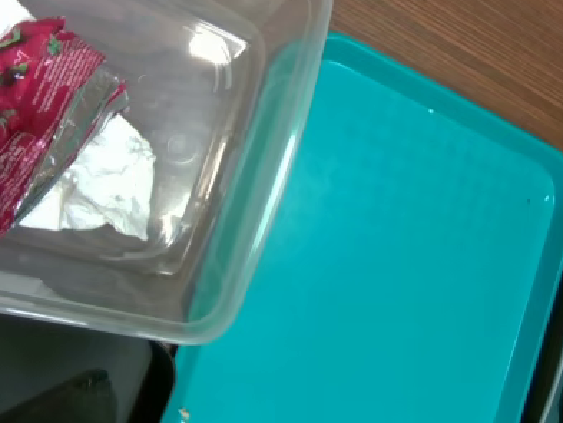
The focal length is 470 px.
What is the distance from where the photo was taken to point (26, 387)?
11.24 inches

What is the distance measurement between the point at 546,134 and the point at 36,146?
1.288 feet

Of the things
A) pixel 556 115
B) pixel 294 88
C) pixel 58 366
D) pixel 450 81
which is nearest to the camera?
pixel 294 88

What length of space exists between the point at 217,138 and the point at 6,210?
0.138 meters

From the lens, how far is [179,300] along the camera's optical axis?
0.300 metres

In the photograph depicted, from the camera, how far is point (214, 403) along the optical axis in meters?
0.317

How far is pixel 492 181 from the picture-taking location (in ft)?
1.233

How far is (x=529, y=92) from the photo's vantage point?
390 millimetres

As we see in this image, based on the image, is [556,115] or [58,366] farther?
[556,115]

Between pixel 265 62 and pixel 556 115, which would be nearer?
pixel 265 62

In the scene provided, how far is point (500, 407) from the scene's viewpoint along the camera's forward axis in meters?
0.388

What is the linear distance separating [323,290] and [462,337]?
137 millimetres

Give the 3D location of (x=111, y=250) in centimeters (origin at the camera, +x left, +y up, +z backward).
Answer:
(10.0, -2.3, -29.1)

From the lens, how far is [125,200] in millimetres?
269

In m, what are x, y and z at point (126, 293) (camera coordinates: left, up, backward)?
(0.092, -0.050, -0.293)

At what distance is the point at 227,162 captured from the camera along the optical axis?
1.024ft

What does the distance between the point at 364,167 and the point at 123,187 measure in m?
0.167

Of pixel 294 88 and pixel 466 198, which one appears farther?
pixel 466 198

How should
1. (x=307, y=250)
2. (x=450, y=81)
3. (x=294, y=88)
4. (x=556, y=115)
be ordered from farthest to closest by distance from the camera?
(x=556, y=115), (x=450, y=81), (x=307, y=250), (x=294, y=88)

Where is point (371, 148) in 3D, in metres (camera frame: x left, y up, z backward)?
(-0.068, 0.047, -0.344)

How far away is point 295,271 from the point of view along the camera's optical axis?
33.1cm

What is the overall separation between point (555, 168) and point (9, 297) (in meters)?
0.403
